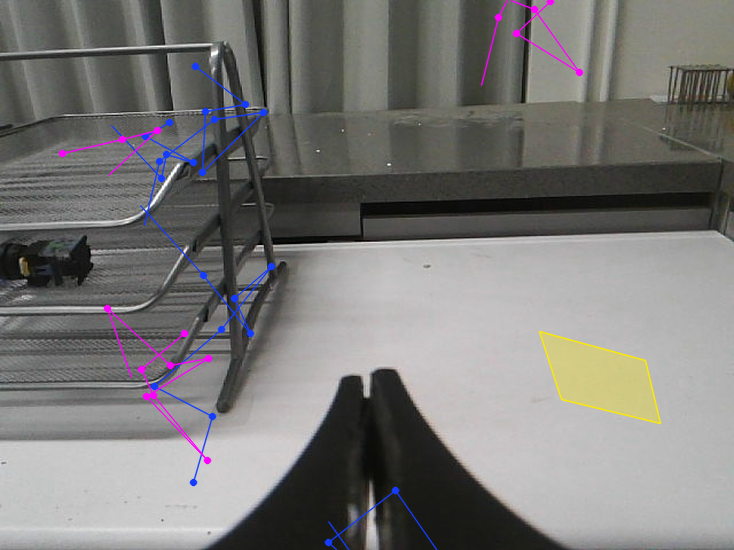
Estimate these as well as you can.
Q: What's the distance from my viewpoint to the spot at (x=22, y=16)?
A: Roughly 1134 millimetres
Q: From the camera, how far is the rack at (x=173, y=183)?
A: Roughly 386 millimetres
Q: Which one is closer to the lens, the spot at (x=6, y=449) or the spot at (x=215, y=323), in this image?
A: The spot at (x=6, y=449)
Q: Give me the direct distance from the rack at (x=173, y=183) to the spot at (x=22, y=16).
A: Roughly 1036 millimetres
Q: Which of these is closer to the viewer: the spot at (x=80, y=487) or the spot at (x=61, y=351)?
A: The spot at (x=80, y=487)
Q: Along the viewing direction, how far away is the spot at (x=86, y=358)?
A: Roughly 489 millimetres
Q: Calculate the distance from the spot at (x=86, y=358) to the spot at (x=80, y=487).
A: Roughly 144 millimetres
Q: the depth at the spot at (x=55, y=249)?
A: Roughly 433 millimetres
